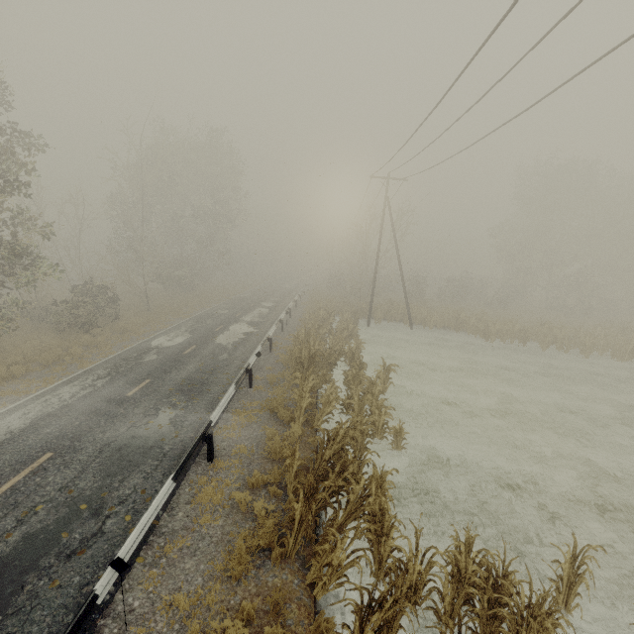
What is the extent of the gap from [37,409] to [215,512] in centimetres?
840

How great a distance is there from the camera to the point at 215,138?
3441cm

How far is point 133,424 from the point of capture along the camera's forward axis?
10352 mm

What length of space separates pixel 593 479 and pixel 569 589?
18.9ft

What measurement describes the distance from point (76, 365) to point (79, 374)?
2074 millimetres

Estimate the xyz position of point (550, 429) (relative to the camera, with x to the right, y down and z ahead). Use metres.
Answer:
(9.42, 4.54, 12.80)

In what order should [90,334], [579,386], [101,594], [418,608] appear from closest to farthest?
[101,594], [418,608], [579,386], [90,334]

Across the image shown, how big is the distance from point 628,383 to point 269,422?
19843 mm

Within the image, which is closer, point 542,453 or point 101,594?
point 101,594

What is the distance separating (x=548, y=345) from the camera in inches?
878

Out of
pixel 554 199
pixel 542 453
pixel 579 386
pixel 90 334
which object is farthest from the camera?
pixel 554 199

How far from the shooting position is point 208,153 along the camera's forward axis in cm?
3388

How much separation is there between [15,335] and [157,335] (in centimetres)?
784

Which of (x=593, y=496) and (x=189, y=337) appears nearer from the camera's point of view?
(x=593, y=496)

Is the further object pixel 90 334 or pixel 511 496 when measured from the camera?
pixel 90 334

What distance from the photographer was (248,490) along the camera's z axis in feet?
25.0

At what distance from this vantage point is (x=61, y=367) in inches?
608

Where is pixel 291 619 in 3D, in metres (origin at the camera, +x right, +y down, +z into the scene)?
(-0.43, 5.13, 5.37)

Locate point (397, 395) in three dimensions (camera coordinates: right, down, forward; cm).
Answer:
(389, 380, 1528)

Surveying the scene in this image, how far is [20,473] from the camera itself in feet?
26.2

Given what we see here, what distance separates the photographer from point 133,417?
35.3ft

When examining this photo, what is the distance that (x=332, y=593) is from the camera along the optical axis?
20.0 ft
